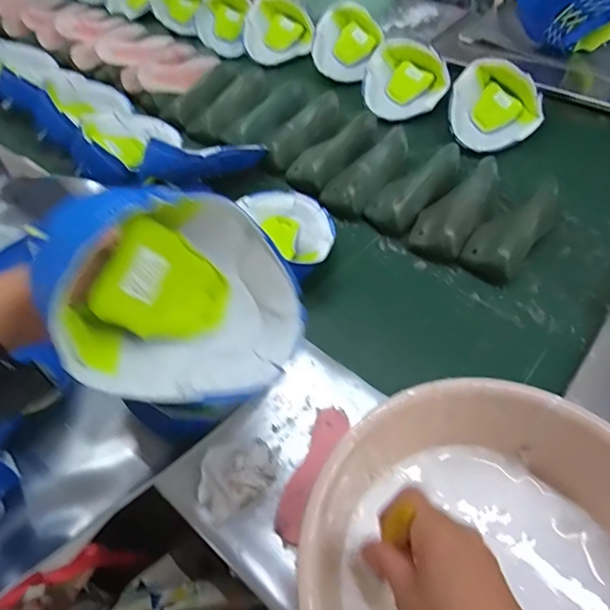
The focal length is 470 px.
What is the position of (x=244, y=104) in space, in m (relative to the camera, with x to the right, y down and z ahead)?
(-0.124, -0.414, 0.966)

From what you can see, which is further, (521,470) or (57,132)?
(57,132)

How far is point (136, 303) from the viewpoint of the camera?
1.078ft

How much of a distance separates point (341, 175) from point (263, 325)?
0.512m

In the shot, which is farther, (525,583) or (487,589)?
(525,583)

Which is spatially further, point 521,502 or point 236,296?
point 521,502

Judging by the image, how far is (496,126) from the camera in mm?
916

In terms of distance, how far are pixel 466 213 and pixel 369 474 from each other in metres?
0.454

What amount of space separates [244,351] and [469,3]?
4.541 feet

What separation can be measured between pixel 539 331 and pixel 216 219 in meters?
0.500

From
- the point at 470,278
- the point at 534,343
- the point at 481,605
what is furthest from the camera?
the point at 470,278

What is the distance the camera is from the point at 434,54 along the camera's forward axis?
39.42 inches

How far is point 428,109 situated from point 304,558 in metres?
0.914

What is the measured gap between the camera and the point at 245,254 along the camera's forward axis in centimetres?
39.7

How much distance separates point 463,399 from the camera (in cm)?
44.1

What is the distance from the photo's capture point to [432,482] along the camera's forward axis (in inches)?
18.57

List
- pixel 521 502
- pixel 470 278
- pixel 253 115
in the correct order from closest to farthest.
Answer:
pixel 521 502 < pixel 470 278 < pixel 253 115

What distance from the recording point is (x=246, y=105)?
96.6 cm

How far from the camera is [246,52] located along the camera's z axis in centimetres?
118.2

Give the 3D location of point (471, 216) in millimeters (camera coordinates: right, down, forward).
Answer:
(258, -137, 725)

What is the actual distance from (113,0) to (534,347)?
60.07 inches

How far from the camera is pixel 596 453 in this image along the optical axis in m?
0.424

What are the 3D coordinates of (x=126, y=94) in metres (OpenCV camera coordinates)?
(-0.409, -0.482, 1.073)
